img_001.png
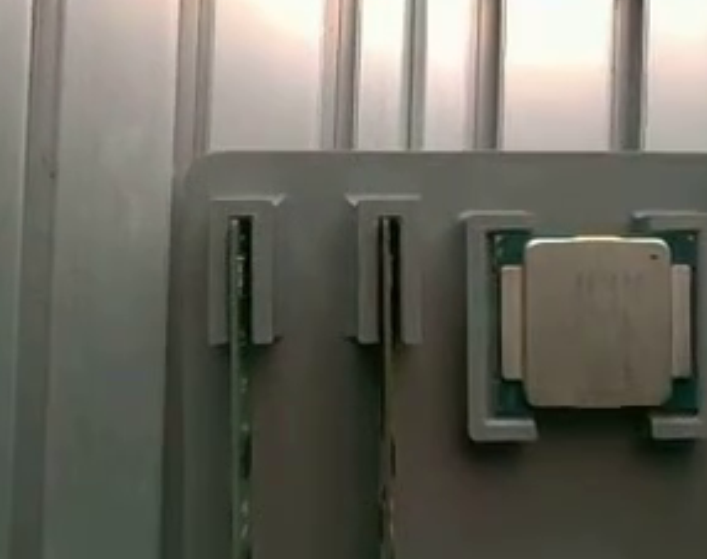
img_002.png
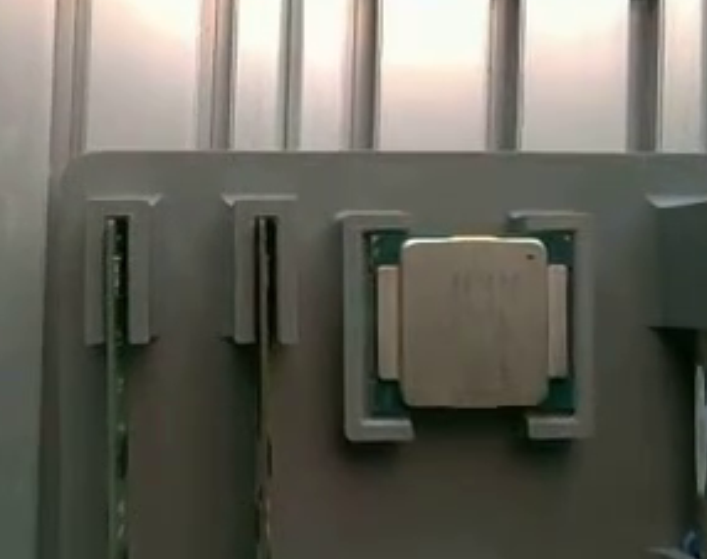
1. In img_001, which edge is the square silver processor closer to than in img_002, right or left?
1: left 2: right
2
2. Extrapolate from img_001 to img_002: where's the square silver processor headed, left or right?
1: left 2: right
1
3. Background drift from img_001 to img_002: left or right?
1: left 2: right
1
